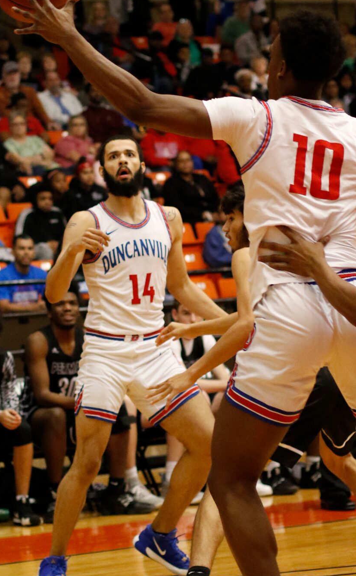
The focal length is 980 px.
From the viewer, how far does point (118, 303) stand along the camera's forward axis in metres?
5.44

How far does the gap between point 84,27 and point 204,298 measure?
9.88 meters

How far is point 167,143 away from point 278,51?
33.0ft

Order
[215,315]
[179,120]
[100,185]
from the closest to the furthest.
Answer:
[179,120], [215,315], [100,185]

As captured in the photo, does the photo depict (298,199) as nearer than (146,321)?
Yes

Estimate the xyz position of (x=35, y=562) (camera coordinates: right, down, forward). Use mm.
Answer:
(-869, 1678, 5982)

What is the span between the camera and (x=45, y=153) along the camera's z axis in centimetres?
1236

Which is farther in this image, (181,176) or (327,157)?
(181,176)

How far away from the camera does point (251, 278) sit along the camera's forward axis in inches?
132

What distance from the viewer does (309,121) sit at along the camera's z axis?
3.26 meters

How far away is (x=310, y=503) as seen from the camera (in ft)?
25.3

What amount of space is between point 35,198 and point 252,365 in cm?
765

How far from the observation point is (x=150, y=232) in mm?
5574

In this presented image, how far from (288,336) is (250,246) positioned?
14.3 inches

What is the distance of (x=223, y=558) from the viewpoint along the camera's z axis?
587 centimetres

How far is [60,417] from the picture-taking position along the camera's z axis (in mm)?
7733

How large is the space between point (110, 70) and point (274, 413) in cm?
121

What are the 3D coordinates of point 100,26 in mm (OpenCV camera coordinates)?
(-1143, -3870, 14649)

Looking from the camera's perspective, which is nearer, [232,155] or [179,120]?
[179,120]

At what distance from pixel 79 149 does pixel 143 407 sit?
24.4ft

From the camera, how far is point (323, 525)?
6.69 meters

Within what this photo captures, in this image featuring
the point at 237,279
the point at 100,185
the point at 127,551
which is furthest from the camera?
the point at 100,185

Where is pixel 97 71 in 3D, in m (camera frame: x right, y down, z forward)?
(-0.25, -0.68, 3.11)
